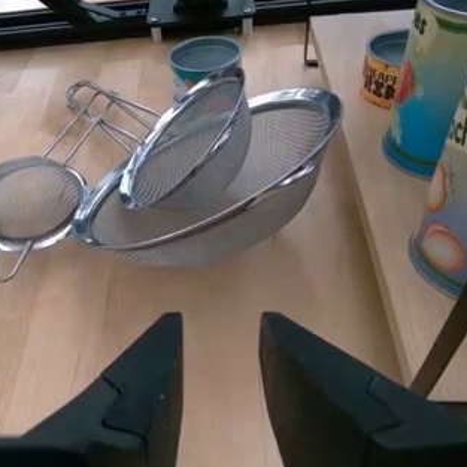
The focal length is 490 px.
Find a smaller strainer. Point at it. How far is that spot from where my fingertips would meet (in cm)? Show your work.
Where the fingertips would meet: at (233, 341), depth ≈ 10.9 cm
Smaller strainer: at (187, 160), depth ≈ 31.5 cm
Forward = object depth − fingertip depth = 31.5 − 10.9 = 20.6 cm
Right of the fingertips ≈ -1.0 cm
Down from the fingertips ≈ -8.2 cm
Distance = √(forward² + right² + down²) = √(20.6² + (-1.0)² + (-8.2)²) = 22.2 cm
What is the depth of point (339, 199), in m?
0.358
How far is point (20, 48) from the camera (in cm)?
59.8
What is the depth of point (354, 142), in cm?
33.1
